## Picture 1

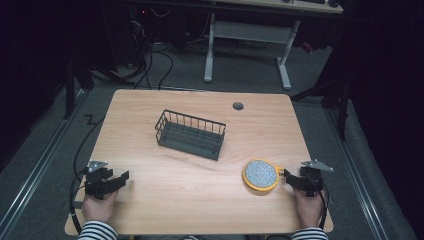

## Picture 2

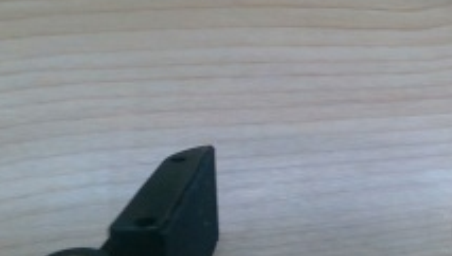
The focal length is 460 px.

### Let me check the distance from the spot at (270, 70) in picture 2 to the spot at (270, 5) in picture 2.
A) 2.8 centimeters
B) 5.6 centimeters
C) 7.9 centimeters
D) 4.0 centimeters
A)

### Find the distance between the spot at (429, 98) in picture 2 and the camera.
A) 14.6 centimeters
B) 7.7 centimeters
A)

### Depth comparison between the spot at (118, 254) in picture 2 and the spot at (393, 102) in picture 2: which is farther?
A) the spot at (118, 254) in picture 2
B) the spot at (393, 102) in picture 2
B)

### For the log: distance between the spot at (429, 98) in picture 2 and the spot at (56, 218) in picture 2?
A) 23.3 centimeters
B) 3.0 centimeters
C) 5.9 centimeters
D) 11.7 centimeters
D)

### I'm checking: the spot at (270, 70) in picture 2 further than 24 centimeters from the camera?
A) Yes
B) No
B)

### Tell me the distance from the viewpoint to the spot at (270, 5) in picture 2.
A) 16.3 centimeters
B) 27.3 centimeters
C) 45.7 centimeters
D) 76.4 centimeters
A)

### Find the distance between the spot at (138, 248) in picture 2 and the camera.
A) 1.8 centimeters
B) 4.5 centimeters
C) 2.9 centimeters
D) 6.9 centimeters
D)

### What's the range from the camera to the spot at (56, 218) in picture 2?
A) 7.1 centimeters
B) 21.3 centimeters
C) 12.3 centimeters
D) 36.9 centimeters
C)

